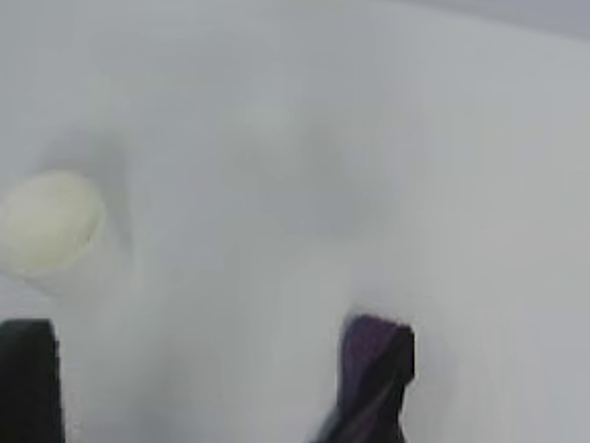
Depth check: is the surface at x=3, y=129 in front of the surface at x=411, y=348 from the camera's point of view? Reply YES or NO.
Answer: NO.
Taking the surface at x=413, y=337 as the closer one, how much farther is the surface at x=256, y=107, in inches?
Answer: The surface at x=256, y=107 sits 4.9 inches further back.
How far is the surface at x=3, y=129 from the surface at x=503, y=111, in inches?
Answer: I'd say 14.9 inches.
Tell me the distance from the camera to the surface at x=503, y=111. Measure in inches.
Answer: 29.0 inches.
Does the surface at x=574, y=82 fall at a range of less than 20 inches from the camera? Reply YES or NO.
Answer: NO.
Estimate how far from the lens the surface at x=513, y=139 is. Measure in inches.
Answer: 28.5 inches.
